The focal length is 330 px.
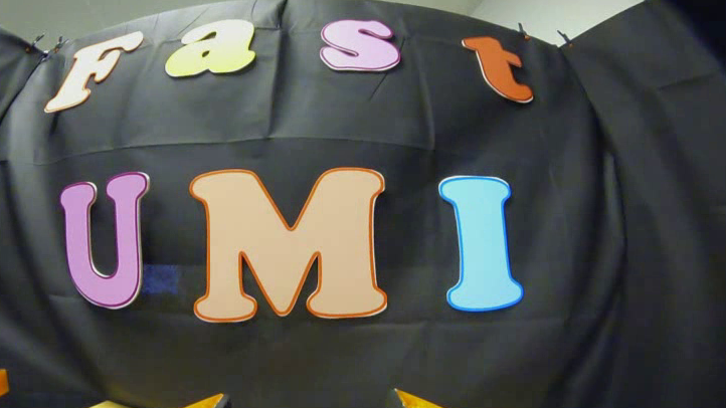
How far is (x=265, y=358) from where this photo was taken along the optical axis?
1.657ft

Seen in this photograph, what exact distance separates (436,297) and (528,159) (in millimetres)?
462

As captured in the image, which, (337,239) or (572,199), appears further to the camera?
(572,199)

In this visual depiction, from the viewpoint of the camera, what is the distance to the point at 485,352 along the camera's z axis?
543 millimetres

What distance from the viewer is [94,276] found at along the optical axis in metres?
0.48

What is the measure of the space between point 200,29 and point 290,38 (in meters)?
0.28

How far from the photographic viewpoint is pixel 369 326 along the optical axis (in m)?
0.54

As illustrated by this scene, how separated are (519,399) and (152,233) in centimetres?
87.7

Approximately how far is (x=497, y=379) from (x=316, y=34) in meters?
1.01

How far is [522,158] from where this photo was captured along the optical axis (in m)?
0.73

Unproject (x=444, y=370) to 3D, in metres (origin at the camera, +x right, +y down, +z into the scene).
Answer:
(0.171, 0.346, 0.525)

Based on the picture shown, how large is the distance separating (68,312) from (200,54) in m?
0.79

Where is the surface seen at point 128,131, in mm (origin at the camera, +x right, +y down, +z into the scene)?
(-521, -223, 586)

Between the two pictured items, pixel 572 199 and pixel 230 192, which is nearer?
pixel 230 192

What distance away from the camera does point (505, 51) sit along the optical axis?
2.984 feet

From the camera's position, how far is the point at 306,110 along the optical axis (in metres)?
0.67

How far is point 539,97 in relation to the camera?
0.84 meters

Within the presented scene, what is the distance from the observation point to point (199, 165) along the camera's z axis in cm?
58.3

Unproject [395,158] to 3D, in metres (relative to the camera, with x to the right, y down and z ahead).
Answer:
(0.068, -0.107, 0.655)

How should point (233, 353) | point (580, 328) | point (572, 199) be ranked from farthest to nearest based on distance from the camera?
point (572, 199), point (580, 328), point (233, 353)

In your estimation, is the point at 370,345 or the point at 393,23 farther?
the point at 393,23

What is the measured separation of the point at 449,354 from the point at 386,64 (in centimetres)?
76.3

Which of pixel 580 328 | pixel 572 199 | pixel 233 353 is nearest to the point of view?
pixel 233 353
